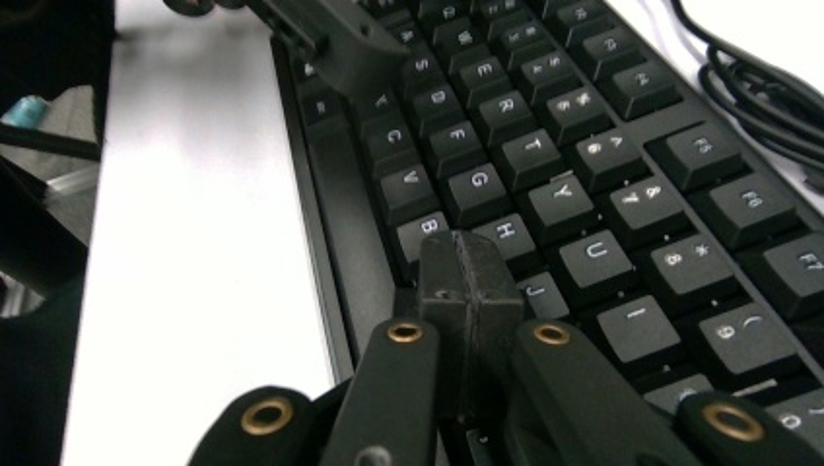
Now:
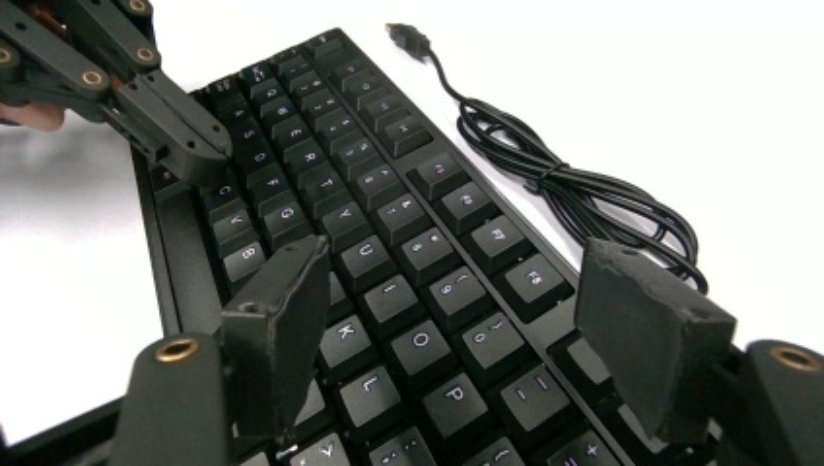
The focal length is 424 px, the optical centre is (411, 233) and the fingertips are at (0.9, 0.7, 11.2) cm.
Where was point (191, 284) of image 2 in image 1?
[356, 254]
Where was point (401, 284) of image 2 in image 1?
[653, 311]
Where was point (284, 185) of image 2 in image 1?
[472, 140]
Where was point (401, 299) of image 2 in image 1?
[655, 336]
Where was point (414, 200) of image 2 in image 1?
[665, 188]
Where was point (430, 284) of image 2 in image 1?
[699, 320]
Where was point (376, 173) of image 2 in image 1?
[603, 140]
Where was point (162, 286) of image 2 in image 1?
[317, 247]
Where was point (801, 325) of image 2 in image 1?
out of view
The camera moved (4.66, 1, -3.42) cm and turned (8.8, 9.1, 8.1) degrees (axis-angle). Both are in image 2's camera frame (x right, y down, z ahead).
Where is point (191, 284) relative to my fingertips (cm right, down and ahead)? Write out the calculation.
Same point in image 1: (356, 254)
Lens distortion: small
Corrected for the turn = (356, 254) rotated by (-8.8, -9.1, -8.1) degrees = (292, 335)
Disparity in x = 292 - 191 = 101 px
Pixels from centre = 292 - 411 = -119 px
Depth = (focal length · move right - pixels from centre · move ahead) / disparity = (424 · 4.66 - (-119) · (-3.42)) / 101 = (1975.84 - 406.98) / 101 = 1568.86 / 101 = 15.5 cm
Right of the camera = (x - centre x) · depth / focal length = (191 - 411) · 15.5 / 424 = -8.0 cm
Down from the camera = (y - centre y) · depth / focal length = (284 - 233) · 15.5 / 424 = 1.9 cm
From the fingertips = (right, down, depth) - fingertips = (-8.0, 1.9, 15.5) - (0.9, 0.7, 11.2) = (-8.9, 1.2, 4.3) cm
Would closing now pinch that exact spot? no
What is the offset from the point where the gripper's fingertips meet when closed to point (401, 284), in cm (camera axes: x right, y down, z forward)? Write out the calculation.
Same point in image 1: (653, 311)
Lens distortion: small
Corrected for the turn = (653, 311) rotated by (-8.8, -9.1, -8.1) degrees = (589, 343)
Disparity in x = 589 - 401 = 188 px
Pixels from centre = 589 - 411 = 178 px
Depth = (focal length · move right - pixels from centre · move ahead) / disparity = (424 · 4.66 - 178 · (-3.42)) / 188 = (1975.84 - (-608.76)) / 188 = 2584.6 / 188 = 13.7 cm
Right of the camera = (x - centre x) · depth / focal length = (401 - 411) · 13.7 / 424 = -0.3 cm
Down from the camera = (y - centre y) · depth / focal length = (284 - 233) · 13.7 / 424 = 1.6 cm
From the fingertips = (right, down, depth) - fingertips = (-0.3, 1.6, 13.7) - (0.9, 0.7, 11.2) = (-1.2, 0.9, 2.5) cm
Would closing now pinch that exact spot? no
